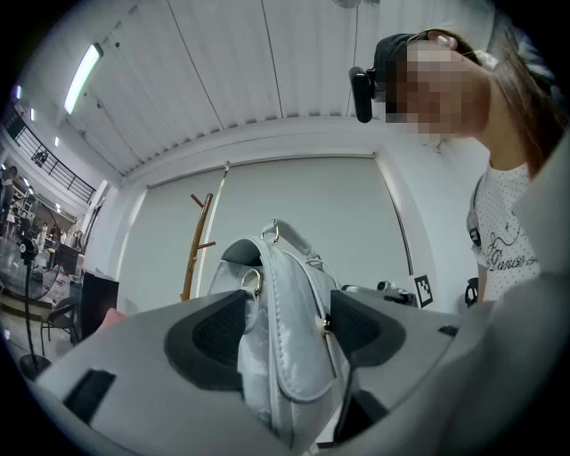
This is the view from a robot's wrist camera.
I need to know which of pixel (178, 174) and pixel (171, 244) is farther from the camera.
Pixel (178, 174)
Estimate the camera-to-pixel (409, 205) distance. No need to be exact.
Around 33 inches
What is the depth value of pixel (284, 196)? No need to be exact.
Around 47 inches
